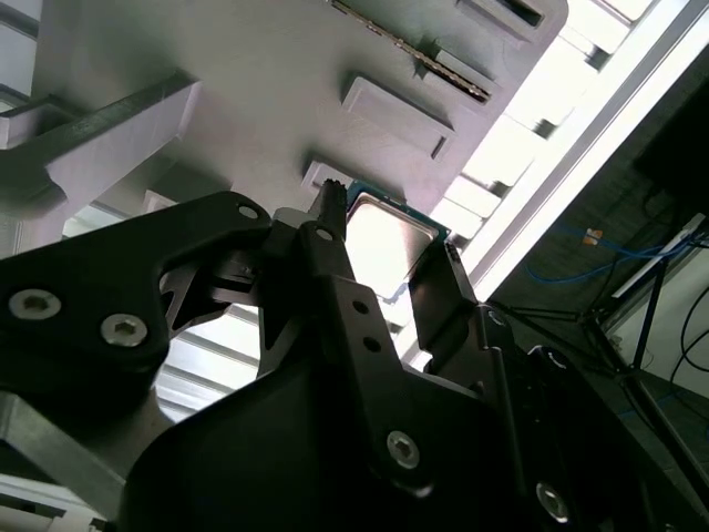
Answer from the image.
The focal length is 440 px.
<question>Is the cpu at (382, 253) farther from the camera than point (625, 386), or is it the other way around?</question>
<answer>point (625, 386)</answer>
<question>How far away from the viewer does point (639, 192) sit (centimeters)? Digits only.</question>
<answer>114.8</answer>
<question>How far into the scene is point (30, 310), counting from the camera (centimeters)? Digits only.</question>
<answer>6.2</answer>
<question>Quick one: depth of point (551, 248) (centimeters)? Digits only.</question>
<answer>125.4</answer>
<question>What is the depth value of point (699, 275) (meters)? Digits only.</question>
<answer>1.132</answer>
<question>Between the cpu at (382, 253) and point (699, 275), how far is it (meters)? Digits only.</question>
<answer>1.326</answer>
